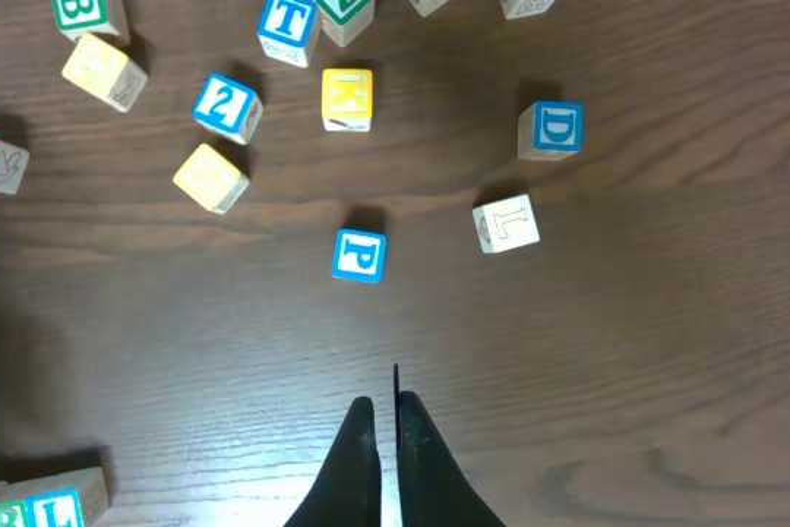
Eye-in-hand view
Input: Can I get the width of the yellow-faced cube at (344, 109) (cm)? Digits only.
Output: 3.0
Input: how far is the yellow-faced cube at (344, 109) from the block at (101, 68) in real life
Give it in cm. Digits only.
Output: 14.7
